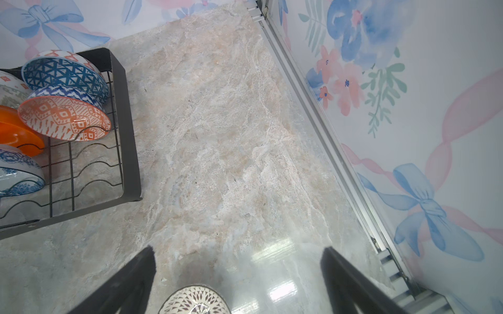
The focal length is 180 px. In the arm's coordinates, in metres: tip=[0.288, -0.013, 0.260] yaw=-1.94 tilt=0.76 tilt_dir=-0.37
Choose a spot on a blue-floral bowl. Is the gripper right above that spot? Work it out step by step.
Blue-floral bowl: pixel (46, 71)
Spot straight below the gripper: (235, 227)
Offset right in the picture ≈ -0.312 m
Offset up in the picture ≈ 0.235 m
Picture right, in the arm's axes = (cos(yaw), sin(yaw)) = (cos(-1.94), sin(-1.94)) = (-0.361, -0.933)
Picture up, in the arm's axes = (-sin(yaw), cos(yaw)) = (0.933, -0.361)
Move = offset right × picture right + offset up × picture up = -0.312 × (-0.361, -0.933) + 0.235 × (0.933, -0.361) = (0.332, 0.206) m
Goal = tip + move = (0.288, -0.013) + (0.332, 0.206) = (0.620, 0.193) m
Length of the move = √(0.332² + 0.206²) = 0.391 m
Lined up (within 0.02 m)? 0.391 ≥ 0.02, so no
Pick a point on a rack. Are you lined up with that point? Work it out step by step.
Rack: pixel (91, 171)
Spot straight below the gripper: (235, 227)
Offset right in the picture ≈ -0.291 m
Offset up in the picture ≈ 0.101 m
Picture right, in the arm's axes = (cos(yaw), sin(yaw)) = (cos(-1.94), sin(-1.94)) = (-0.361, -0.933)
Picture up, in the arm's axes = (-sin(yaw), cos(yaw)) = (0.933, -0.361)
Move = offset right × picture right + offset up × picture up = -0.291 × (-0.361, -0.933) + 0.101 × (0.933, -0.361) = (0.199, 0.235) m
Goal = tip + move = (0.288, -0.013) + (0.199, 0.235) = (0.487, 0.222) m
Length of the move = √(0.199² + 0.235²) = 0.308 m
Lined up (within 0.02 m)? 0.308 ≥ 0.02, so no
